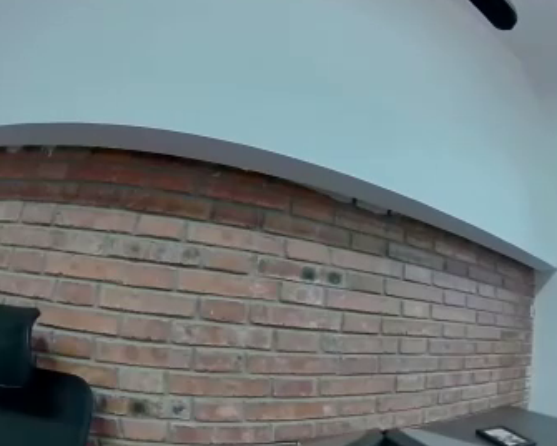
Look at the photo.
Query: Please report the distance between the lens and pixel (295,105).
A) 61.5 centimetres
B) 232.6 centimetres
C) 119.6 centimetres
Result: A
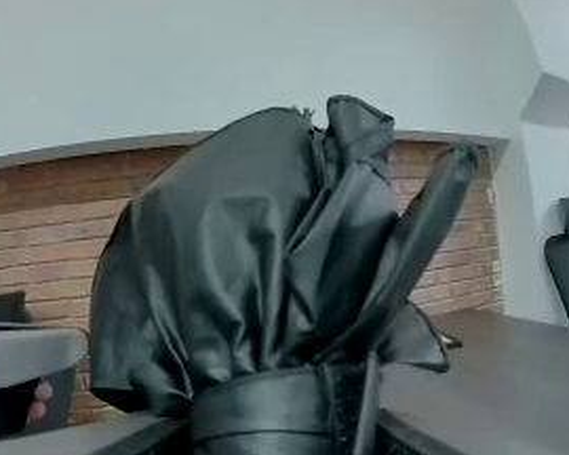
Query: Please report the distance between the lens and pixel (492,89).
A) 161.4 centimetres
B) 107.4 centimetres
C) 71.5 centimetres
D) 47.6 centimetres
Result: B
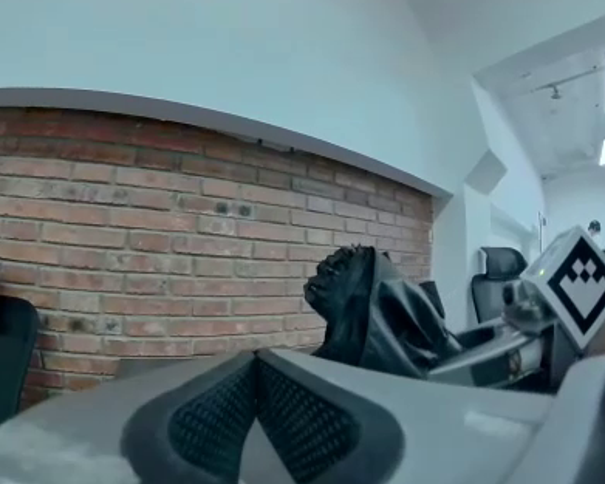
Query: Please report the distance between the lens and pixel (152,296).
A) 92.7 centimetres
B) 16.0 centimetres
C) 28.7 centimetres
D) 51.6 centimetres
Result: D
